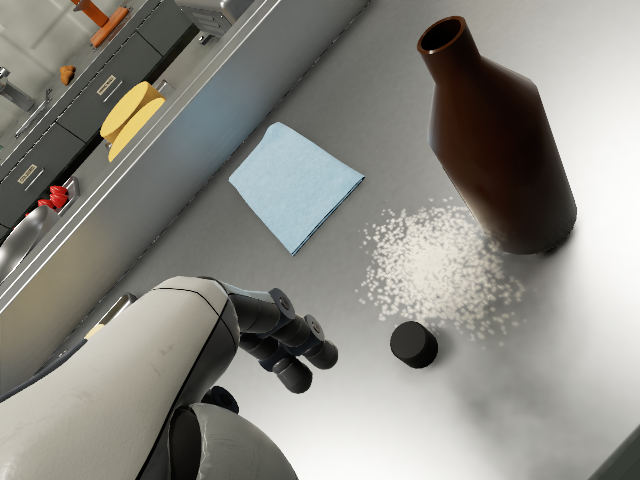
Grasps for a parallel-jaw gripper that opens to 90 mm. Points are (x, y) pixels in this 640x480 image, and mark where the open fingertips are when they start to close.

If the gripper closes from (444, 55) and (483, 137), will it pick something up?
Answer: Yes

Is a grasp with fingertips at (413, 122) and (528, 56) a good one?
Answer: Yes

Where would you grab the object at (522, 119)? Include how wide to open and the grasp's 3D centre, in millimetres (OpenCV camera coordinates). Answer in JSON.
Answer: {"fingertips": [[411, 125], [531, 54]], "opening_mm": 59, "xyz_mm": [69, -69, 201]}

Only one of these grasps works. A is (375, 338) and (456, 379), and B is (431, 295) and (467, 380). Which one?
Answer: A

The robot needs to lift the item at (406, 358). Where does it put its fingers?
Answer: [[394, 377], [441, 318]]

